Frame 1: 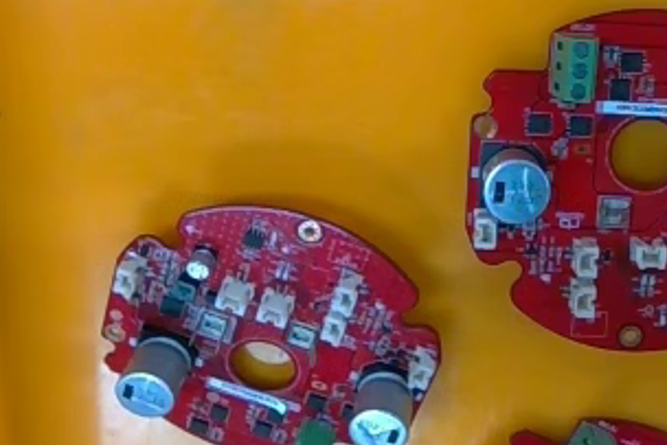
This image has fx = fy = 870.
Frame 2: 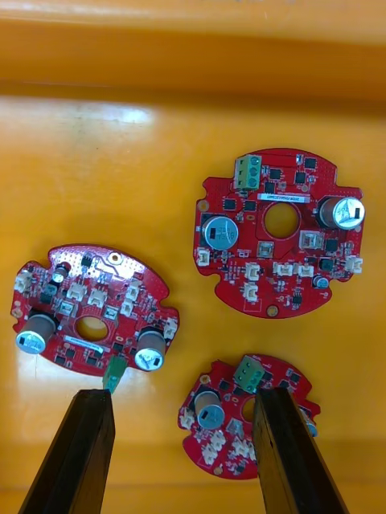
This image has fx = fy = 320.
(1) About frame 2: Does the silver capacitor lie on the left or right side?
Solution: right
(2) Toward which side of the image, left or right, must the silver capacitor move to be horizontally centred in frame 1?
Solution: right
